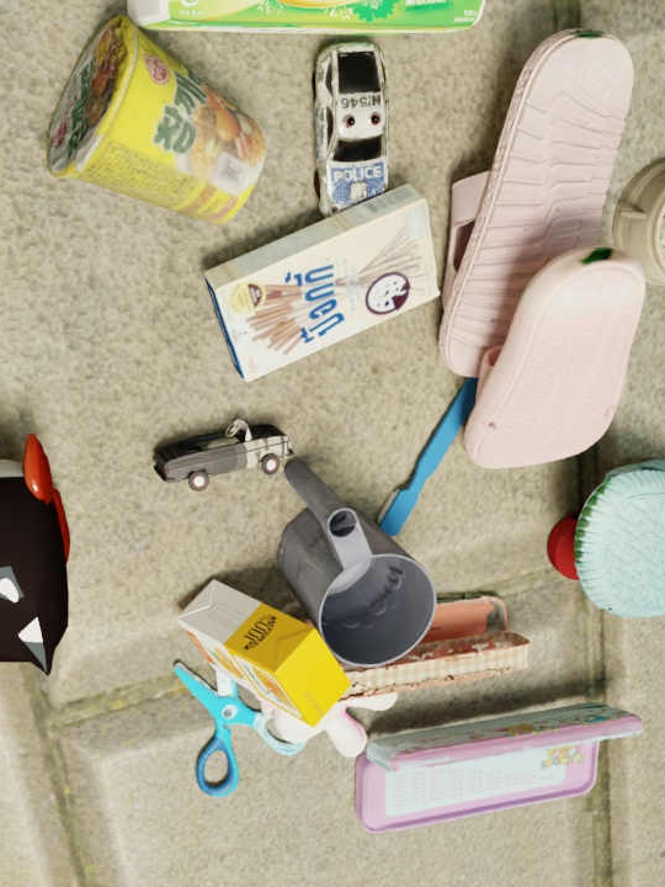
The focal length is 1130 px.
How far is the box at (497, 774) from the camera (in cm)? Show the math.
Edge pixels: (356, 778), (642, 729)
Real span ≈ 23.3 cm
Span in the image = √((642 - 356)² + (778 - 729)²) = 290 px
Depth = focal length · real span / span in the image = 1130 · 23.3 / 290 = 90.8 cm
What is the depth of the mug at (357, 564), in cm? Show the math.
Edge pixels: (287, 463), (417, 645)
Real span ≈ 15.6 cm
Span in the image = √((417 - 287)² + (645 - 463)²) = 224 px
Depth = focal length · real span / span in the image = 1130 · 15.6 / 224 = 78.7 cm
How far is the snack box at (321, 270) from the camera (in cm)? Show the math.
Edge pixels: (222, 329), (431, 237)
Real span ≈ 15.1 cm
Span in the image = √((431 - 222)² + (329 - 237)²) = 228 px
Depth = focal length · real span / span in the image = 1130 · 15.1 / 228 = 74.8 cm
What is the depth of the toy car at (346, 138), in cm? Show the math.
Edge pixels: (351, 41), (350, 206)
Real span ≈ 10.6 cm
Span in the image = √((351 - 350)² + (206 - 41)²) = 165 px
Depth = focal length · real span / span in the image = 1130 · 10.6 / 165 = 72.6 cm
